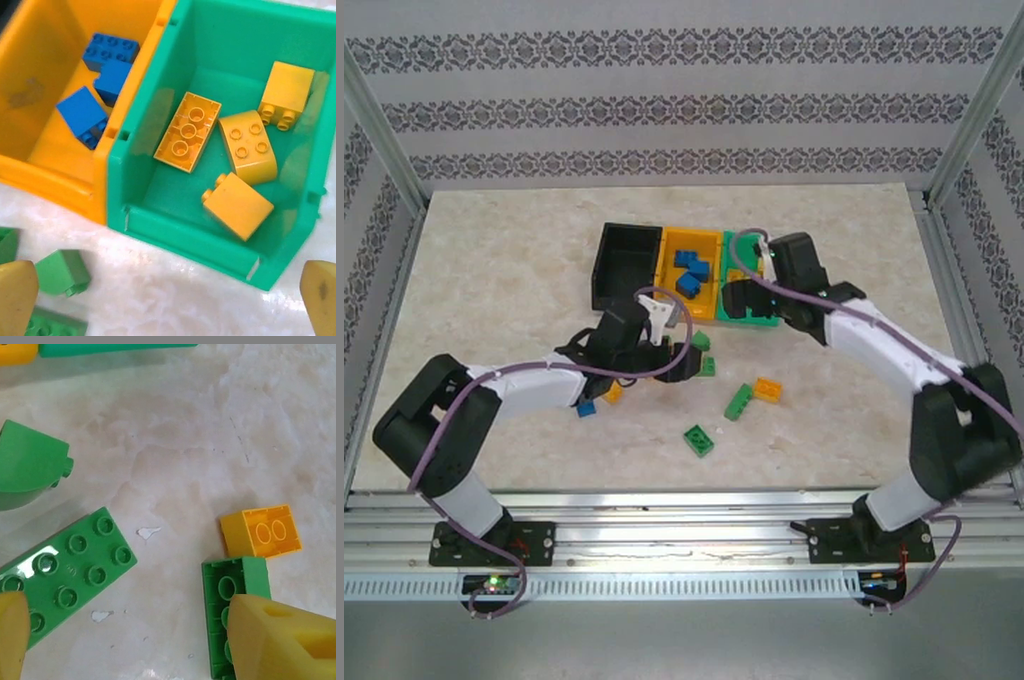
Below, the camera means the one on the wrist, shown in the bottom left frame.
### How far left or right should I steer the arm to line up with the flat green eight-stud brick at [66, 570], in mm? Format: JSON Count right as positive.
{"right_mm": -27}

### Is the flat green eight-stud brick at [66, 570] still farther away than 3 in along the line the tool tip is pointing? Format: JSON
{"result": false}

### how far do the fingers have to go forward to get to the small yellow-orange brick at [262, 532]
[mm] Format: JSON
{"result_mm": 116}

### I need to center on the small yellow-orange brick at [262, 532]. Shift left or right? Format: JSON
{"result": "right"}

